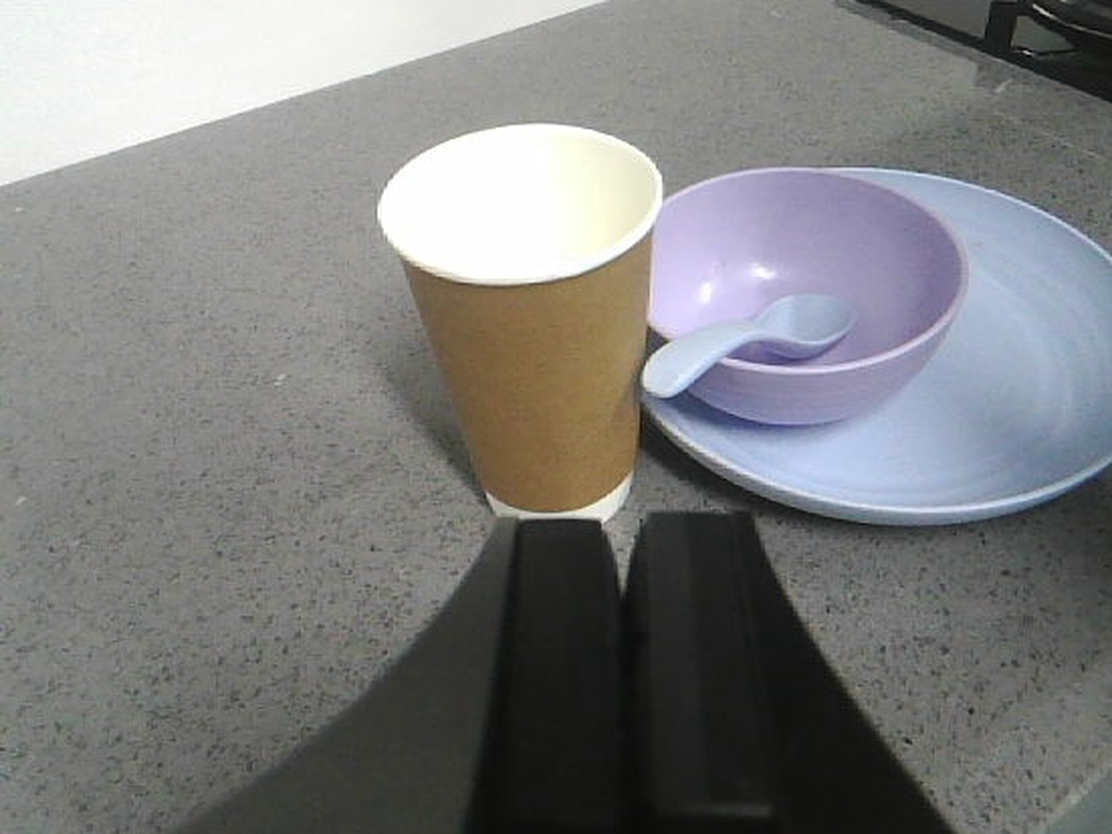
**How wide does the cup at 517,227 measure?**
It's about 2.8 inches across.

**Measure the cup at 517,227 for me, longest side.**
Probably 5.6 inches.

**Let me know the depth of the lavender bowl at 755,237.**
Somewhere near 17.7 inches.

